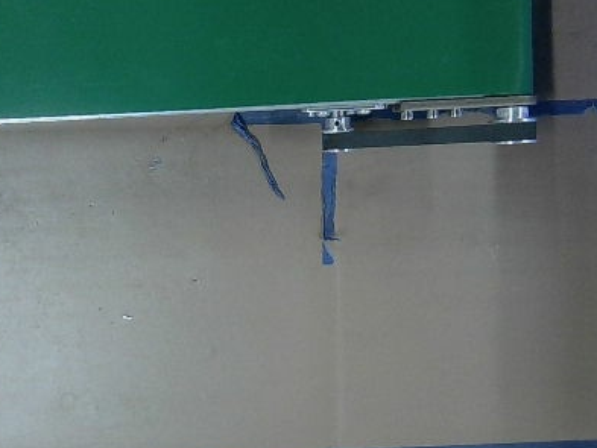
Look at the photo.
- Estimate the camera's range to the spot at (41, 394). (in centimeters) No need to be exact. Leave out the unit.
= 48
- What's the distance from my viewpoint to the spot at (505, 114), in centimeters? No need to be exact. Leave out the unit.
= 41
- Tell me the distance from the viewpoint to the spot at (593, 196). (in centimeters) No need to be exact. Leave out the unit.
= 49
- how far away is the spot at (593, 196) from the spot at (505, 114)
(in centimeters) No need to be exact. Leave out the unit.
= 12
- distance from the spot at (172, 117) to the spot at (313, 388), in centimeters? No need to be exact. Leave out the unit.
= 21
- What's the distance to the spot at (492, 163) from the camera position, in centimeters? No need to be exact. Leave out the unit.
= 48
